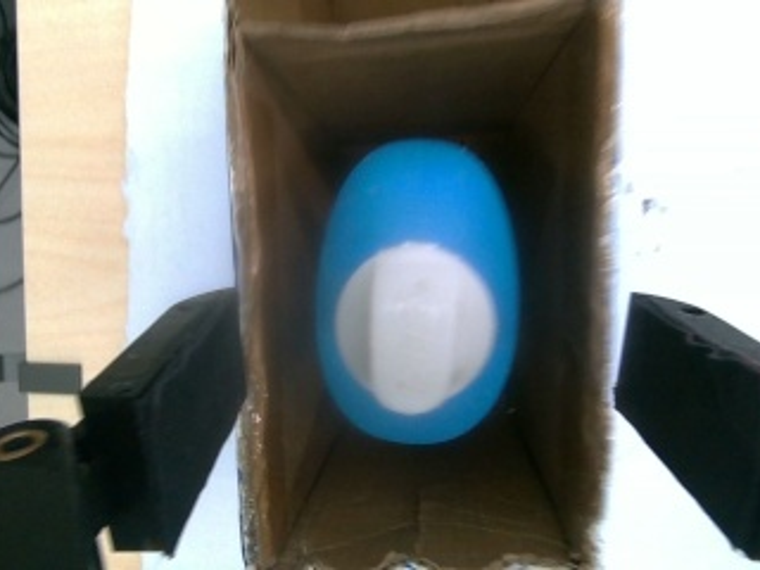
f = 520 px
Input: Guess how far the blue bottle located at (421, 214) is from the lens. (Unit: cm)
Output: Maybe 11.5 centimetres.
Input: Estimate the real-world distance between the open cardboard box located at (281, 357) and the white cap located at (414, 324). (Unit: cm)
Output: Best guess: 6.6 centimetres.
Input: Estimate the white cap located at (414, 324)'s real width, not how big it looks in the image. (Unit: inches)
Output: 1.2 inches or so.
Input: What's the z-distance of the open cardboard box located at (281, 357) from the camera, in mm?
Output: Its depth is about 154 millimetres.
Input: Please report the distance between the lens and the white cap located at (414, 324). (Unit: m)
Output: Close to 0.101 metres.
